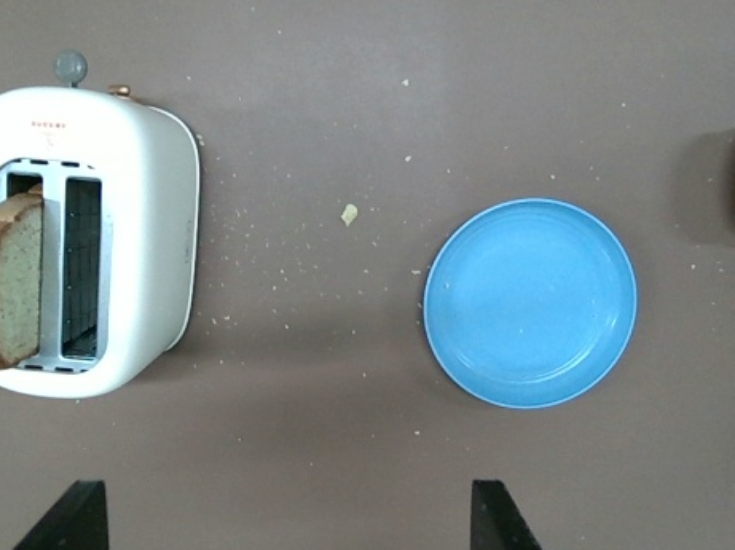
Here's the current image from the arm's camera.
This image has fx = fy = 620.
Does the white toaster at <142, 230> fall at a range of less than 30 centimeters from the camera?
nope
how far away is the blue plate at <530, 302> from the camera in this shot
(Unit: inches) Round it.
24 inches
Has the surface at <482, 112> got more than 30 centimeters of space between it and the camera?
yep
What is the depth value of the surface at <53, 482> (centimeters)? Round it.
61 centimeters
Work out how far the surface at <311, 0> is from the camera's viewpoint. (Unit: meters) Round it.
0.55 meters
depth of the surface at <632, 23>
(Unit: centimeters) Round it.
57 centimeters
